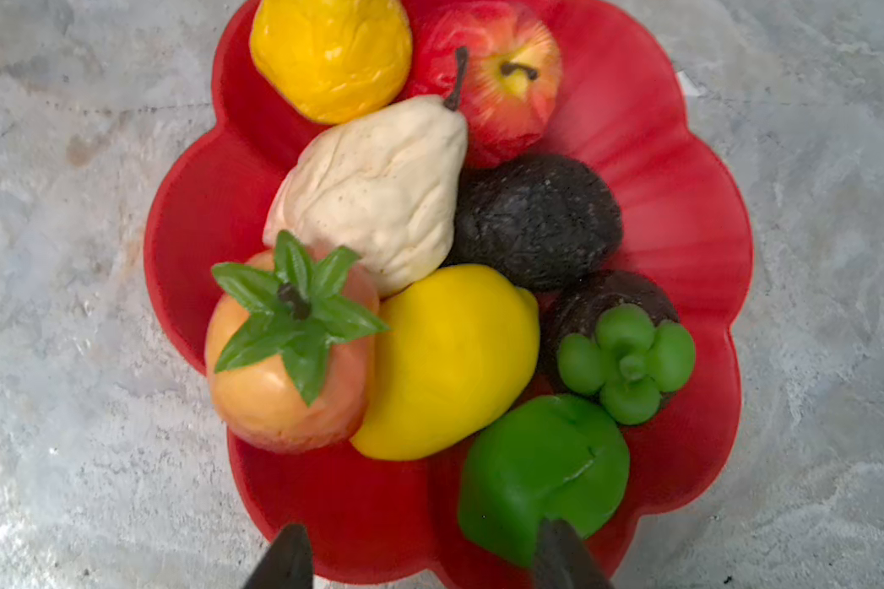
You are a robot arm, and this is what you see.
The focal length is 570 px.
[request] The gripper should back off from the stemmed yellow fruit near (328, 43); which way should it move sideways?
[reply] right
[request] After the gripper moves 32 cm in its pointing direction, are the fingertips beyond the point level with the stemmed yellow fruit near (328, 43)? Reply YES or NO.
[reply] YES
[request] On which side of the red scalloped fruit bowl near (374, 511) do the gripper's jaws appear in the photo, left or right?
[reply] right
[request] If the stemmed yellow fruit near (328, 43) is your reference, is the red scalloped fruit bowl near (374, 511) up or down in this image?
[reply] down
